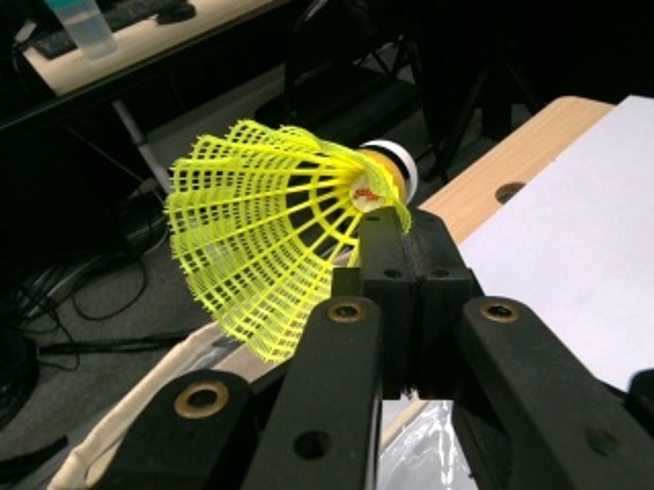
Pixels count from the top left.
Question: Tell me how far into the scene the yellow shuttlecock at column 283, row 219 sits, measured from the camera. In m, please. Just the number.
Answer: 0.16

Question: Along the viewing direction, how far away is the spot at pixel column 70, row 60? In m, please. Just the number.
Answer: 1.07

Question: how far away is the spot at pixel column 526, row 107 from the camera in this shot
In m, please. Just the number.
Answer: 1.49

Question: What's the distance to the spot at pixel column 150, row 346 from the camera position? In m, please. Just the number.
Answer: 1.38

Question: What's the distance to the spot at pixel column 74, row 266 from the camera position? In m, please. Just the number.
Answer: 1.72

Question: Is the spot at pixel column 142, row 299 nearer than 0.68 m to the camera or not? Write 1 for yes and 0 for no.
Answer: 0

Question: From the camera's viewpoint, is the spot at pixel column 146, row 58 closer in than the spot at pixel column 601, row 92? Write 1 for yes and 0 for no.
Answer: 1

